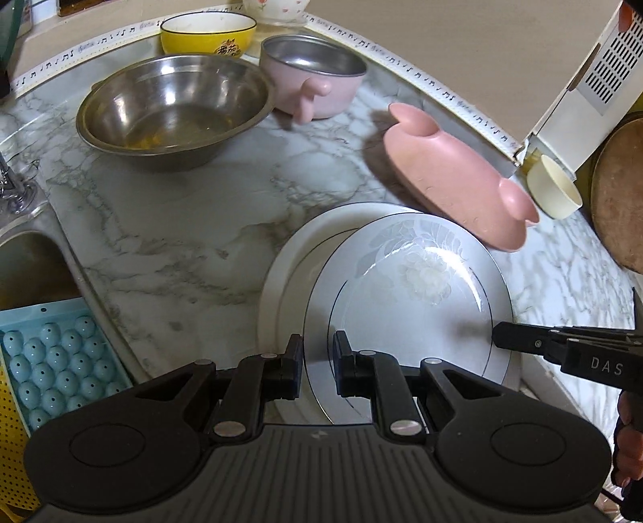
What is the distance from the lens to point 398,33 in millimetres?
326

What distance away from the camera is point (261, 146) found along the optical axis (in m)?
0.281

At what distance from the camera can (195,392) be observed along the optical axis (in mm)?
74

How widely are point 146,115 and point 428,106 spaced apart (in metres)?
0.362

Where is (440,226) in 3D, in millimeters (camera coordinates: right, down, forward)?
(82, -27, 190)

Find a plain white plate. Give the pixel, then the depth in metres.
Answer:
[281, 262], 0.175 metres

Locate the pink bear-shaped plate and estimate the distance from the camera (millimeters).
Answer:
(454, 177), 338 millimeters

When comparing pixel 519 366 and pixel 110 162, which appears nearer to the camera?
pixel 519 366

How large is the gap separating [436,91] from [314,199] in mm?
266

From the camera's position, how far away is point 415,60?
34.2cm

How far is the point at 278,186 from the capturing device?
10.27 inches

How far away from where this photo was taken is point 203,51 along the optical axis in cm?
27.4

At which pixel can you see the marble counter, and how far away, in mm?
(181, 225), 218 mm

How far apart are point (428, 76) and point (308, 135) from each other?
213 millimetres

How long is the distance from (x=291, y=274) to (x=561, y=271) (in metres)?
0.406

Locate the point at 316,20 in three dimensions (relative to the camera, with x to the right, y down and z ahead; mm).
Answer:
(-3, -413, 381)

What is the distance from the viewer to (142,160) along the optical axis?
0.706 ft

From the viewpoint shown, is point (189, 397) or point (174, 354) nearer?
point (189, 397)

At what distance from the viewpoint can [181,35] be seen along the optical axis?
0.812ft

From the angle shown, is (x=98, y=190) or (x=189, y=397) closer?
(x=189, y=397)
